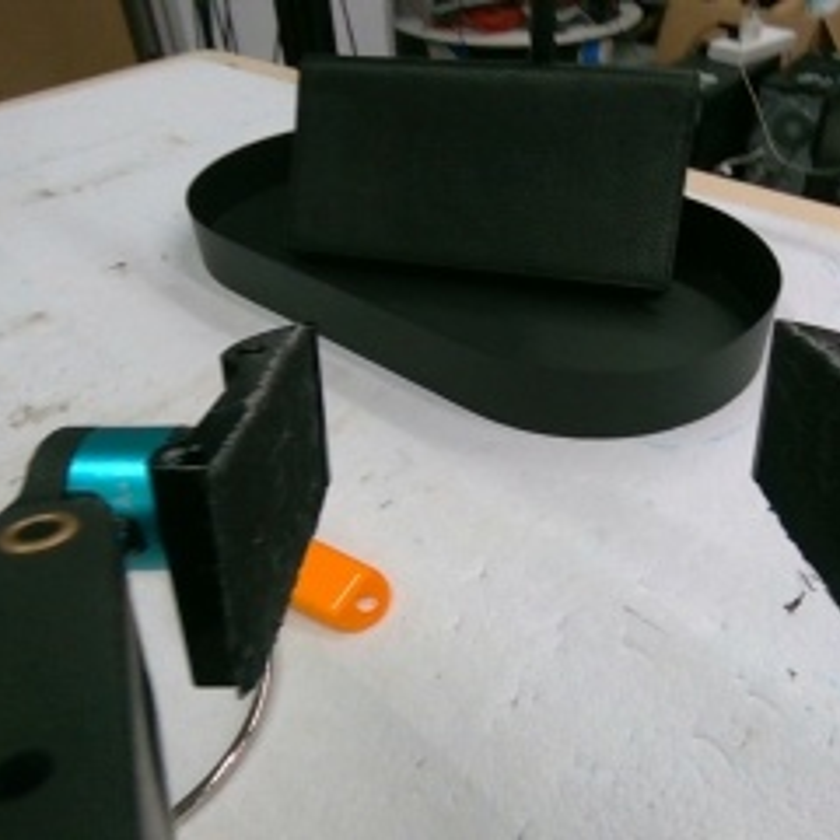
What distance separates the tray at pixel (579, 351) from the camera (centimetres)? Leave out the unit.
31.3
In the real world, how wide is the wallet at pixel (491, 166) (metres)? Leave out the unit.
0.091
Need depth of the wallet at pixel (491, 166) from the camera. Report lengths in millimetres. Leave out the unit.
341
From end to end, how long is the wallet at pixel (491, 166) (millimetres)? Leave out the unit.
181
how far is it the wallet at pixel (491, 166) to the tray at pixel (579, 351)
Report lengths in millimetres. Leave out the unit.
97
